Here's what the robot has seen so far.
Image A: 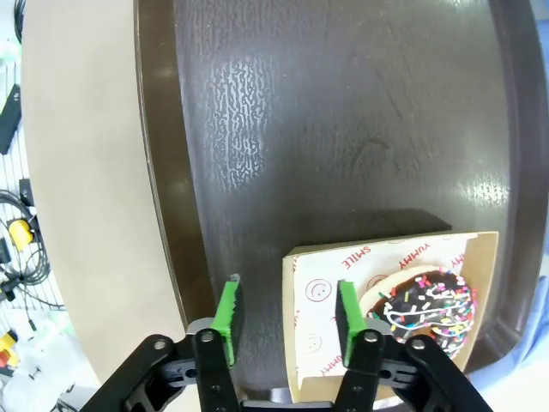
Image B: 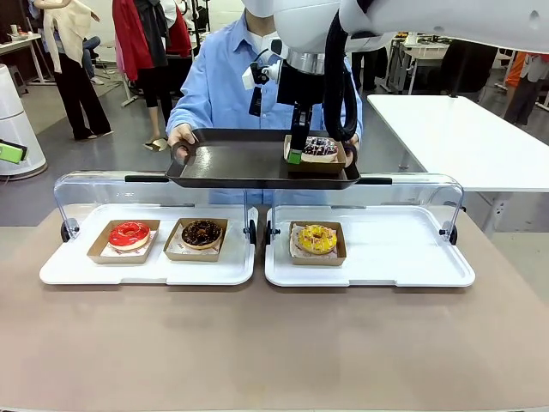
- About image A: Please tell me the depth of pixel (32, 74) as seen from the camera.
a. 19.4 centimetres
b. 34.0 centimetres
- b
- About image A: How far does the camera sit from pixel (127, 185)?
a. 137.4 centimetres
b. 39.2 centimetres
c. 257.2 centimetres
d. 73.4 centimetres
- b
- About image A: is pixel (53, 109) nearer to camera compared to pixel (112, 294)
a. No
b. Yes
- b
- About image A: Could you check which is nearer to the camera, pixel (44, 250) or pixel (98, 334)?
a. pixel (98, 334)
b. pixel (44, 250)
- a
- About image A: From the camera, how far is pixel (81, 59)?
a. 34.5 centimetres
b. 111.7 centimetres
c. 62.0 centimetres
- a
